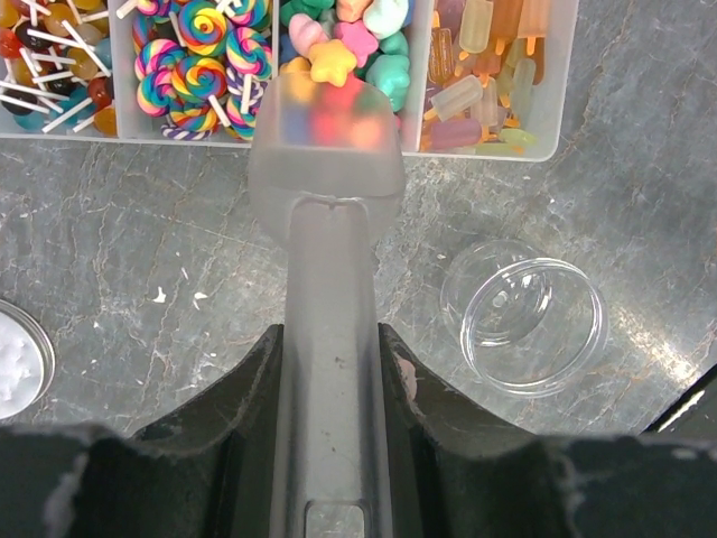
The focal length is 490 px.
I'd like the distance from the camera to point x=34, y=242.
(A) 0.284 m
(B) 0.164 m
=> A
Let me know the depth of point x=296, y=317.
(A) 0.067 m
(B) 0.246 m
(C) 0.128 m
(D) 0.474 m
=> C
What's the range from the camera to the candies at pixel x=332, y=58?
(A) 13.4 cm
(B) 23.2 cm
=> B
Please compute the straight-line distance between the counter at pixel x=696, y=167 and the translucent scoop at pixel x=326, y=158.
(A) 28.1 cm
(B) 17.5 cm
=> A
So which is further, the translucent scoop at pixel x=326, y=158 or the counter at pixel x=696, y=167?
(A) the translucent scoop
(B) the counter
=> B
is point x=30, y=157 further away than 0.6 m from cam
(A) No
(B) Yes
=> A
